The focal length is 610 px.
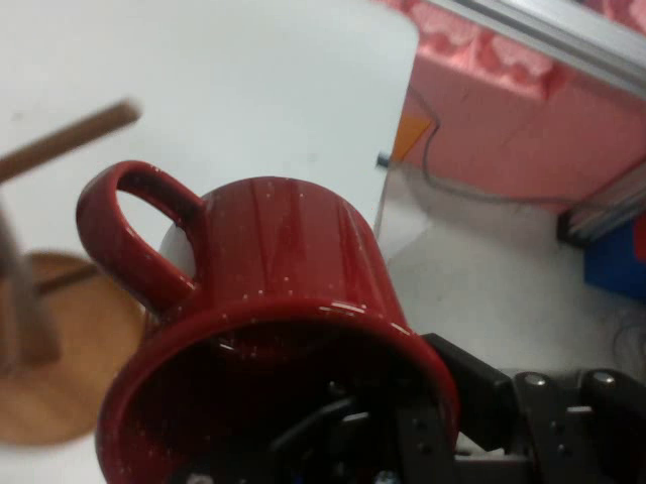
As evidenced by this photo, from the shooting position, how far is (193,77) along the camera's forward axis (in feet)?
1.95

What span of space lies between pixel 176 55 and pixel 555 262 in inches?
39.78

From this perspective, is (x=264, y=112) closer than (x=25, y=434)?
No

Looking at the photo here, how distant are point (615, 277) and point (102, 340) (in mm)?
1160

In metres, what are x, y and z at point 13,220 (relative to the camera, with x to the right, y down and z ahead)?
(-0.246, -0.017, 0.489)

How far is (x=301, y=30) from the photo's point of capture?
657 millimetres

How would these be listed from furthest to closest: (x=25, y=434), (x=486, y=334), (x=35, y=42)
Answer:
(x=486, y=334), (x=35, y=42), (x=25, y=434)

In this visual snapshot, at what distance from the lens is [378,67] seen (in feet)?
2.19

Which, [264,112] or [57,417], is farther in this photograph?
[264,112]

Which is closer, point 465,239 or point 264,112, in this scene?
point 264,112

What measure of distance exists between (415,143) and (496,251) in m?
0.29

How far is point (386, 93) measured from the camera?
2.158 feet

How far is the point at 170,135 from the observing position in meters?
0.56

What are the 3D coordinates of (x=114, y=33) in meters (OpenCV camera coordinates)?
(-0.199, -0.199, 0.587)

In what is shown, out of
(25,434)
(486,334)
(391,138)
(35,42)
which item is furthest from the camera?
(486,334)

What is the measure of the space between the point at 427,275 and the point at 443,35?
0.46 metres

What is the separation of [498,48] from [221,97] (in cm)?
64.8

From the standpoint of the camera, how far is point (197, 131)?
0.57 meters

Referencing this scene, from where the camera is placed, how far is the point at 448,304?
1.21 meters

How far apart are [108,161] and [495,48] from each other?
2.520 feet

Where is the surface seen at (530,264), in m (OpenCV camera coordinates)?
(0.443, 0.049, 1.315)

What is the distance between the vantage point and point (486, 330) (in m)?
1.21

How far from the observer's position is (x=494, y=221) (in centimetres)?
133.2
